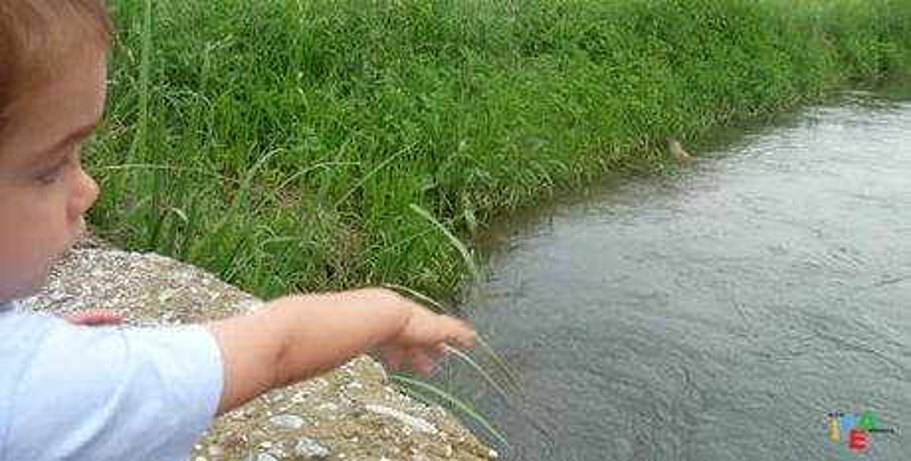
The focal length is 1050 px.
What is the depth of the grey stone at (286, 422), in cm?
234.6
